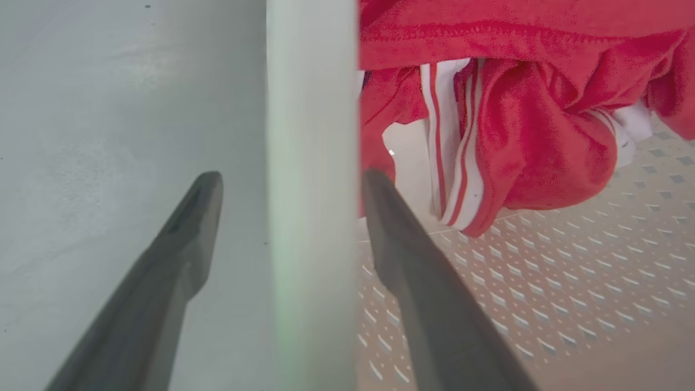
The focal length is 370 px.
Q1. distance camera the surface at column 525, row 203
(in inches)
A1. It's 10 inches away.

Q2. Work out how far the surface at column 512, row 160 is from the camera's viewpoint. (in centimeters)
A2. It's about 23 centimeters away.

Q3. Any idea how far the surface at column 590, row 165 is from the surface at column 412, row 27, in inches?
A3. About 5 inches, straight-line.

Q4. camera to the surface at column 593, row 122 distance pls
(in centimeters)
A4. 22 centimeters or so.

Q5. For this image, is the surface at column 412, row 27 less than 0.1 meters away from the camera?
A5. No

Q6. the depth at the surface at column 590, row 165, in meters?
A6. 0.22 meters or so.

